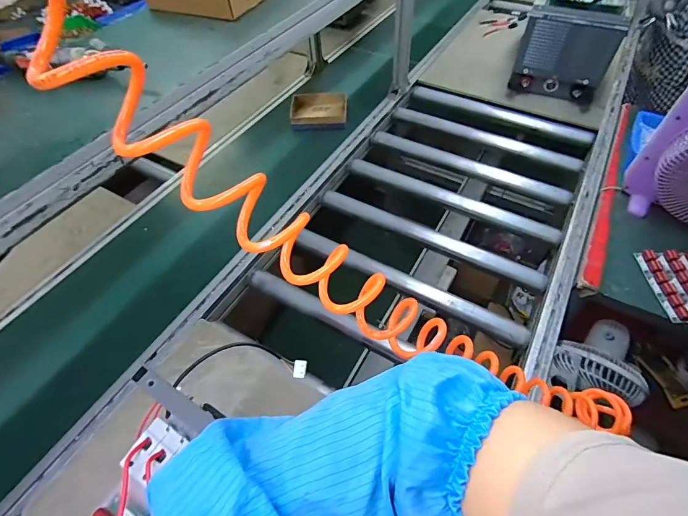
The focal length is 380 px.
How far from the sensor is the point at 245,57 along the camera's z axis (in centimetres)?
66.9

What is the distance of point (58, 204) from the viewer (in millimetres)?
510

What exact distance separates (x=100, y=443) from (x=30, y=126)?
20.40 inches

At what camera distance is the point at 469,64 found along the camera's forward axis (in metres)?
1.25

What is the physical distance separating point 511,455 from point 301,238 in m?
0.76

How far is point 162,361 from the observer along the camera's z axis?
0.73 m

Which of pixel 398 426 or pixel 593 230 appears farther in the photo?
pixel 593 230

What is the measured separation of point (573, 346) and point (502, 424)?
76.5 centimetres

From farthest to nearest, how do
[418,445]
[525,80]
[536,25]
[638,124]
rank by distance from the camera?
[525,80]
[536,25]
[638,124]
[418,445]

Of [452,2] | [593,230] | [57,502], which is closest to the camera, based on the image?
[57,502]

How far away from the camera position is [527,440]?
206mm

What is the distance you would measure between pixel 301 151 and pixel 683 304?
3.203 ft

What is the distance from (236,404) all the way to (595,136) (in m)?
1.17

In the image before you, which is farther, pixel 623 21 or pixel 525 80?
pixel 525 80

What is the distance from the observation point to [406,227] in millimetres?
952

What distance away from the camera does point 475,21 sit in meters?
1.30

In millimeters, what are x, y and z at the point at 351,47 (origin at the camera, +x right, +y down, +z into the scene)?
(31, -807, 1429)

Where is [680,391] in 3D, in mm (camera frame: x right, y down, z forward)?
(870, 344, 985)

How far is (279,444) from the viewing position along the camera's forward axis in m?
0.26

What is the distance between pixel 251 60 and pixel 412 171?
0.88 metres

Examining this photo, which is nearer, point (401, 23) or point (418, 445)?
point (418, 445)

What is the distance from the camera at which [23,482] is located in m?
0.63

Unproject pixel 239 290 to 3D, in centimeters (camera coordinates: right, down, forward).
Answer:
(-23.1, 7.0, 85.8)
